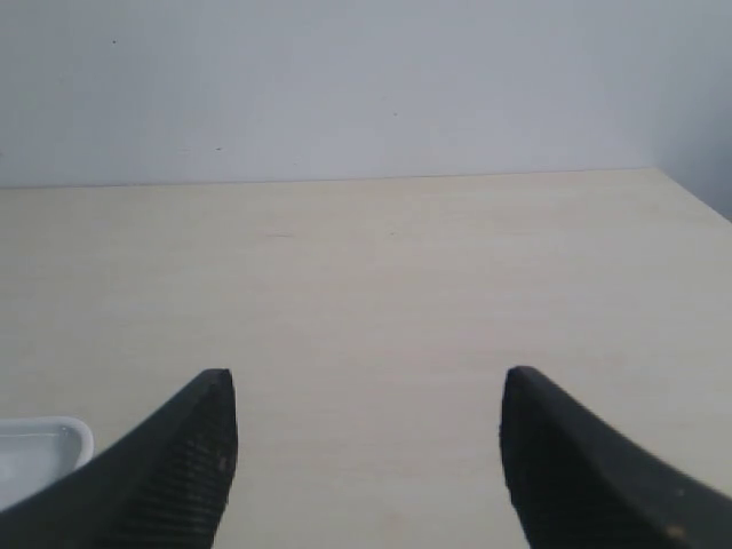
less depth (the spot at pixel (209, 264) vs the spot at pixel (78, 496)) ... the spot at pixel (78, 496)
the spot at pixel (251, 516) observed depth ... 0.302 m
the spot at pixel (382, 176) depth ... 0.686 m
far object the spot at pixel (435, 343) vs the spot at pixel (691, 18) ... the spot at pixel (691, 18)
depth reading for the spot at pixel (367, 315) ... 0.450 m
